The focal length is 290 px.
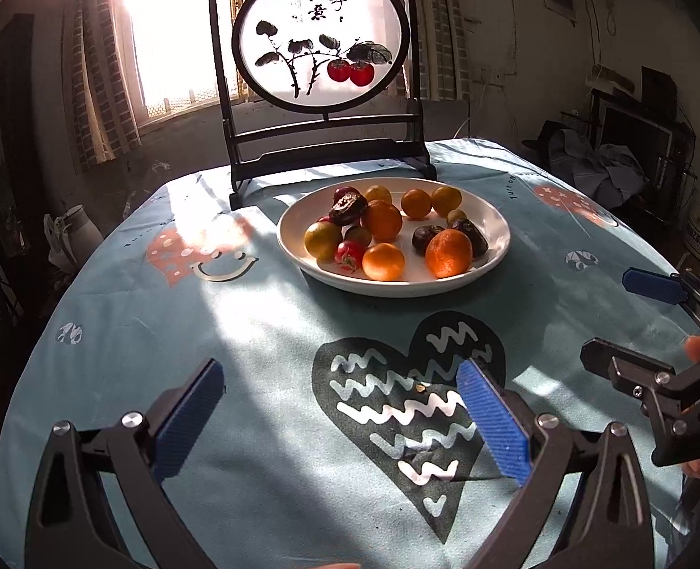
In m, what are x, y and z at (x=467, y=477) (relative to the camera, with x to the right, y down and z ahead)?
(0.070, 0.114, 0.134)

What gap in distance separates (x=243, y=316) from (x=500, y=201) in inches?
15.01

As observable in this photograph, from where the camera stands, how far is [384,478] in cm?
14.2

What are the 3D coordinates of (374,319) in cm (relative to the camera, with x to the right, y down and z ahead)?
(2.0, 2.8, 23.8)

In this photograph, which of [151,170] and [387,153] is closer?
[387,153]

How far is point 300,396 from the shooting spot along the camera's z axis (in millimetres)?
188

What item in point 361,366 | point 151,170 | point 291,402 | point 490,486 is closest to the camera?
point 490,486

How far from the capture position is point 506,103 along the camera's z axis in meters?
1.01

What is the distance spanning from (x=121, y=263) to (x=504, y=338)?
454 mm

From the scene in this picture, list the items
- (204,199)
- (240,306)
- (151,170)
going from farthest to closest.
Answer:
(151,170) > (204,199) > (240,306)

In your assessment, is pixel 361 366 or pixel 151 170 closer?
pixel 361 366

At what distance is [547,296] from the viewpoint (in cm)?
23.9

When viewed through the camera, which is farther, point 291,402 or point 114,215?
point 114,215

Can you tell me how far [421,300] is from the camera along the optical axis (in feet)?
0.82

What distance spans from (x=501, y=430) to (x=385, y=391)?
12.1cm

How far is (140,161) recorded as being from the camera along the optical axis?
887 millimetres

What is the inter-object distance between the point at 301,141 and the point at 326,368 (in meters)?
1.02

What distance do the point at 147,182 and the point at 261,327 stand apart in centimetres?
103.0

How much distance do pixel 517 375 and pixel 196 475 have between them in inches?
9.18

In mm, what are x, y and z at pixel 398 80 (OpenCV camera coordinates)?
(181, -721, 841)

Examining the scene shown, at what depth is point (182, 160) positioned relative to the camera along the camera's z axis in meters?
0.94

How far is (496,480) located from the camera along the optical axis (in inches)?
5.10

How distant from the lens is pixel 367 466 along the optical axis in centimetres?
14.9
